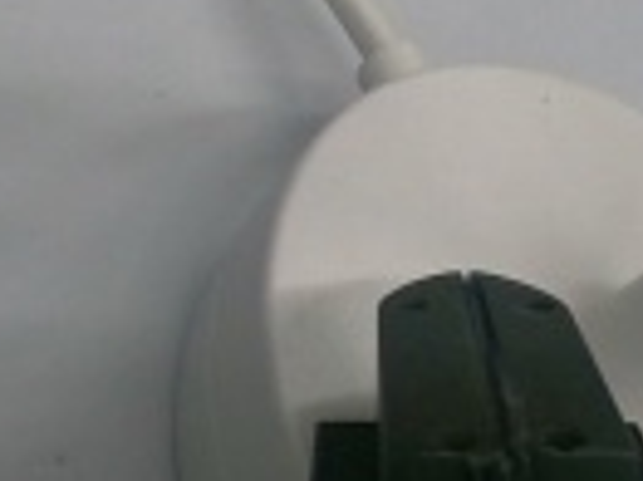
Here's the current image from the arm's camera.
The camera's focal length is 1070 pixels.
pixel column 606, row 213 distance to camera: 14.4 centimetres
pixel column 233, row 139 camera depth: 16.4 centimetres
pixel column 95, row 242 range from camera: 14.4 centimetres
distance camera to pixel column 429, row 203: 13.1 centimetres
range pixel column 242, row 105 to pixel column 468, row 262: 5.6 centimetres
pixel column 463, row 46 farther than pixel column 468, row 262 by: 7.3 centimetres
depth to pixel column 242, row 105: 16.9 centimetres
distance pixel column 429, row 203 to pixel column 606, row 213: 2.9 centimetres
